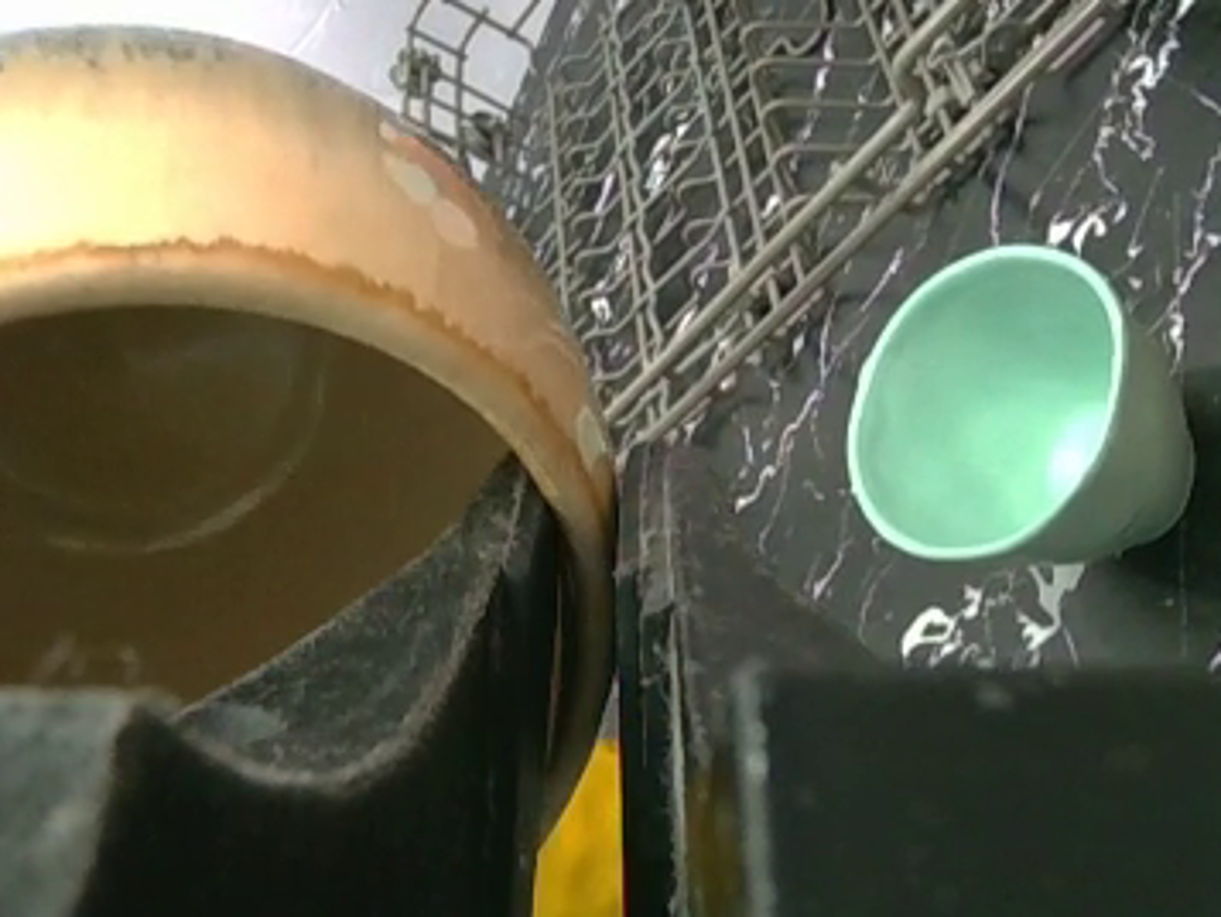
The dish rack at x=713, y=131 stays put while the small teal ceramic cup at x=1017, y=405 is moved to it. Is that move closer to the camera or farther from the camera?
farther
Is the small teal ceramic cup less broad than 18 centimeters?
Yes.
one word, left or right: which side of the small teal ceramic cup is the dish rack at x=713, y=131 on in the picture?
left
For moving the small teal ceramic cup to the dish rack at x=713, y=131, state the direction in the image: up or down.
up
